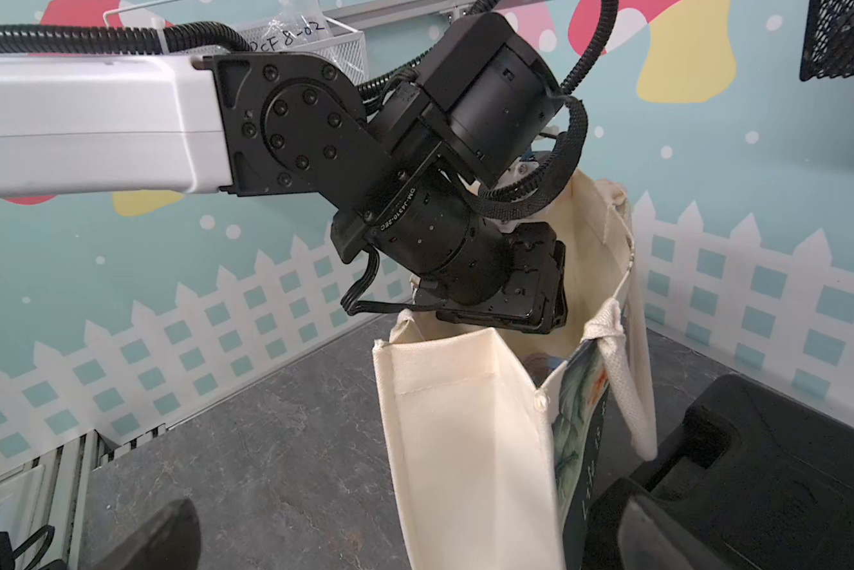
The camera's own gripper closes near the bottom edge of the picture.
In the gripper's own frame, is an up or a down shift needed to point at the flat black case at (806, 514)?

down

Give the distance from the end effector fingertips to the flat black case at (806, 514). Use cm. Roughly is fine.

36 cm

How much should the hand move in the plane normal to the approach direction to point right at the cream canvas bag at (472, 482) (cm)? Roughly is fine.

3 cm right, then 12 cm down

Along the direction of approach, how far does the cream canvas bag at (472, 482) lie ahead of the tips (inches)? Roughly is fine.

5 in

